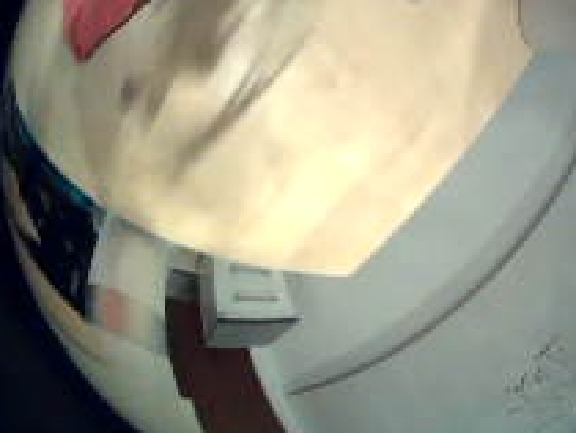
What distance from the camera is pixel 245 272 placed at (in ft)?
3.838

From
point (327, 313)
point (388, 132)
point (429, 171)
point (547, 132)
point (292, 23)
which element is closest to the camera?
point (292, 23)

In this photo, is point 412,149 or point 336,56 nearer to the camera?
point 336,56

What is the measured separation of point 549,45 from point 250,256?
538 mm

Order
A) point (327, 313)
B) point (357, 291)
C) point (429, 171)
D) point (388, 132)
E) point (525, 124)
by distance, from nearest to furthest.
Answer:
1. point (388, 132)
2. point (429, 171)
3. point (525, 124)
4. point (357, 291)
5. point (327, 313)

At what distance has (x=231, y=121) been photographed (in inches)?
6.23

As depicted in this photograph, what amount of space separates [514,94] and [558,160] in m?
0.334

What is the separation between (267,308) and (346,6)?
115.7 centimetres

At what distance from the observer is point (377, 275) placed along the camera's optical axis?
2.733ft

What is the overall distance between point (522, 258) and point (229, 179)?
0.770 m

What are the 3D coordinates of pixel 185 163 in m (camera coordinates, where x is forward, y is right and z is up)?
(0.179, -0.091, 0.039)

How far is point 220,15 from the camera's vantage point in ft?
0.326

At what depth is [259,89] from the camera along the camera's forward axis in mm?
141

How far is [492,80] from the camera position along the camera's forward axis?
14.7cm

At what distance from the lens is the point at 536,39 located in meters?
0.064

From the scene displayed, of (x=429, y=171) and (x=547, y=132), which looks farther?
(x=547, y=132)

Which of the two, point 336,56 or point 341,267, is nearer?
point 336,56

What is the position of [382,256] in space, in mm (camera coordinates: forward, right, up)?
(823, 370, -184)

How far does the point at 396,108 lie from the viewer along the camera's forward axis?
167 mm

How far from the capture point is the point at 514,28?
7.9cm

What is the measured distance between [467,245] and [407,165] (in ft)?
1.843

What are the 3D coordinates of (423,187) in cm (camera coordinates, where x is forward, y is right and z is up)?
(27.4, 20.6, 3.3)

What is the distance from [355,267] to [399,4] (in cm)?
40.3
